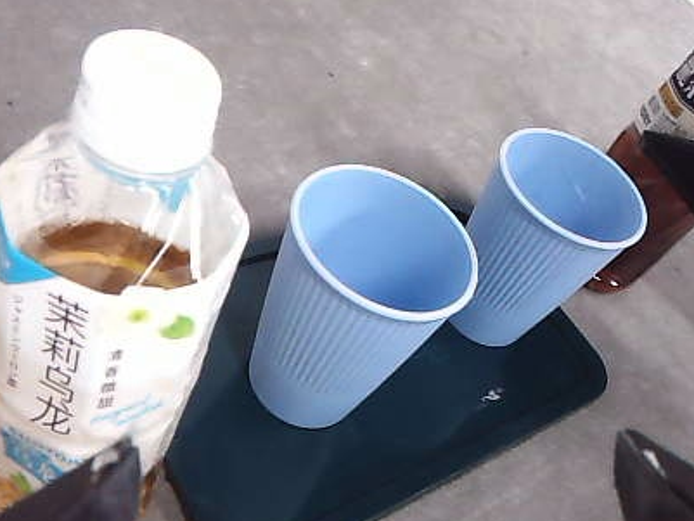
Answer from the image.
point x=82, y=475 depth: 4.2 inches
point x=115, y=45 / point x=667, y=161 distance: 13.6 inches
depth of point x=667, y=161: 17.1 inches
camera range to point x=40, y=333: 7.9 inches
far object point x=153, y=212 vs point x=554, y=73: point x=554, y=73
spatial distance point x=40, y=333 to point x=82, y=475: 4.1 inches
point x=115, y=45 observed depth: 7.0 inches
spatial distance point x=161, y=64 to point x=153, y=212: 1.3 inches
